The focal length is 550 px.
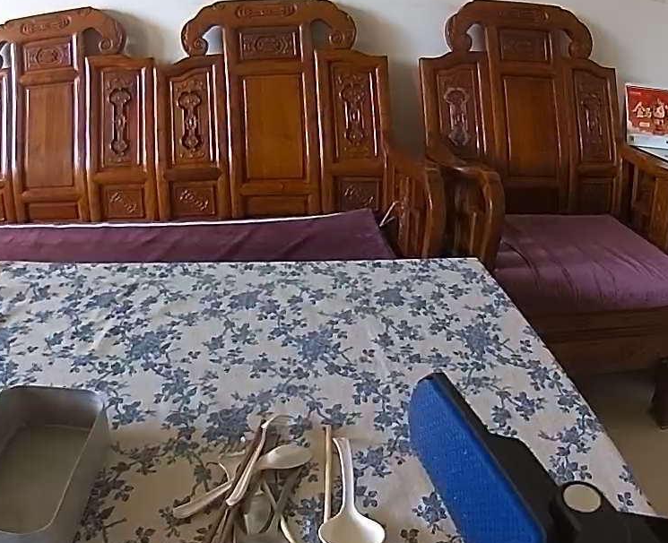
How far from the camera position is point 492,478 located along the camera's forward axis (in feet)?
0.287

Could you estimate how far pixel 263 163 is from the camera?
1586 mm

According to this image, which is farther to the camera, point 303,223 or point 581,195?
point 581,195

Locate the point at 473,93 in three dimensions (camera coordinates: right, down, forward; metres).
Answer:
(0.449, -0.522, 1.598)

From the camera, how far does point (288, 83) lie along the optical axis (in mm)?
1554

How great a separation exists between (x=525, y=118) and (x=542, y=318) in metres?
0.754

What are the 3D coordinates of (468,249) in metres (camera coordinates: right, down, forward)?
(0.312, -0.046, 1.249)

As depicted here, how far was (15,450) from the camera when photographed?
49.2 centimetres

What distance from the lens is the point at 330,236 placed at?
1422 millimetres

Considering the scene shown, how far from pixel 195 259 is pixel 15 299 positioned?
526 millimetres

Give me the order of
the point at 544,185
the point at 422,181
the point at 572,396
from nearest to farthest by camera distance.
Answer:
1. the point at 572,396
2. the point at 422,181
3. the point at 544,185

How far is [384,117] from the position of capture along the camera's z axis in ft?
5.209

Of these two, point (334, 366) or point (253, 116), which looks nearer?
point (334, 366)

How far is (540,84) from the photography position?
1597 millimetres

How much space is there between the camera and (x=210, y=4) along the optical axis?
1.494 meters

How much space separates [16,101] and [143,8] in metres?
0.516

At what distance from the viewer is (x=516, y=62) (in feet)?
5.188

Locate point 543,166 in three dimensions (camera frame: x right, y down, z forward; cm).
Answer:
(67.6, -30.9, 163.8)

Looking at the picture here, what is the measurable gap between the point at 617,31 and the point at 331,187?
1.166 meters

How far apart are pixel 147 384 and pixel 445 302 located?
0.473 metres

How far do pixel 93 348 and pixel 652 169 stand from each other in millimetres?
1540

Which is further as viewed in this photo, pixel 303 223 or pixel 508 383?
pixel 303 223

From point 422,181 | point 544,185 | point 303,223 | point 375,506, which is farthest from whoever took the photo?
point 544,185
